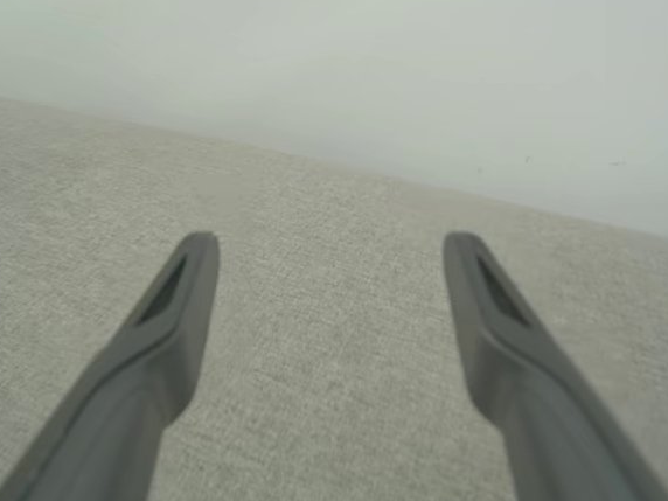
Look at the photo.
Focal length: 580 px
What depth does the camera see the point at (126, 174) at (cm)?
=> 34.6 centimeters or so.
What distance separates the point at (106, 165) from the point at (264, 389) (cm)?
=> 22.1 centimeters
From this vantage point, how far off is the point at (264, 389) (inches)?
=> 8.0 inches or so.
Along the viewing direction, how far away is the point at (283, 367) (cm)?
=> I'd say 21.2 centimeters.
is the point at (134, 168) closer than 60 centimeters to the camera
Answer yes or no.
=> Yes
